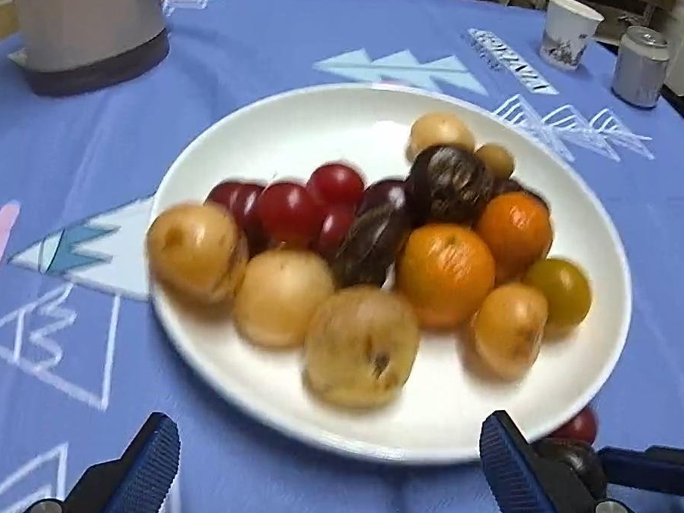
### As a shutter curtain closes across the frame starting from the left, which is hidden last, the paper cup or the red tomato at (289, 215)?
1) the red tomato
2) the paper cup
2) the paper cup

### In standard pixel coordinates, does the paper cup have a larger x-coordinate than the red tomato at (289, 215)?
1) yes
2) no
1) yes

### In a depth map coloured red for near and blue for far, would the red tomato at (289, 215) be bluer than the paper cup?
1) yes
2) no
2) no

